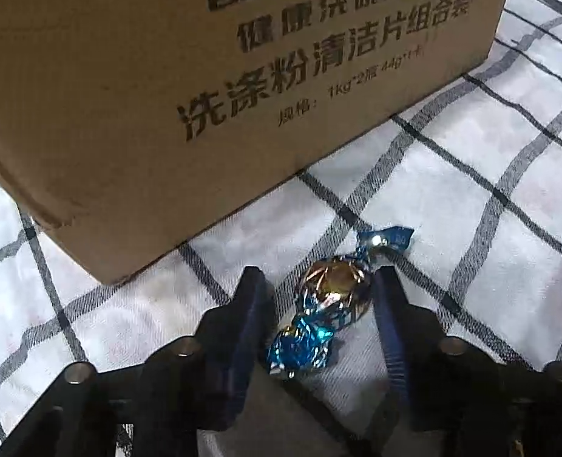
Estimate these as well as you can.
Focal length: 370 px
What distance separates the point at (241, 9) from the camera? Answer in a sentence.
Answer:
From where the picture was taken, the point at (241, 9) is about 7.9 centimetres away.
If you measured straight from the point at (218, 386) to the point at (81, 374) with a ruler, what would you get? Answer in a sentence.
Answer:
A string stretched from the point at (218, 386) to the point at (81, 374) would measure 3.2 centimetres.
The point at (241, 9) and the point at (385, 375): distance? Answer in a sentence.
Answer:
The straight-line distance between the point at (241, 9) and the point at (385, 375) is 11.5 centimetres.
Looking at this photo, what's the depth of the point at (437, 344)? Answer in a sentence.
Answer:
The camera sees the point at (437, 344) at a depth of 8.0 centimetres.
